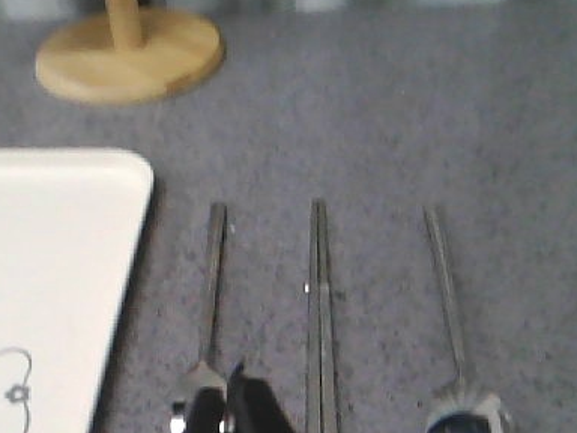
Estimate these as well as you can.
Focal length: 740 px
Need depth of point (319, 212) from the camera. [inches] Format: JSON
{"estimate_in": 17.1}
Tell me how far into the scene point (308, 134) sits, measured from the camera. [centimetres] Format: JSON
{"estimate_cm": 49.7}
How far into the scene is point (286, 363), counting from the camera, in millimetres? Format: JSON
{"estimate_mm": 352}
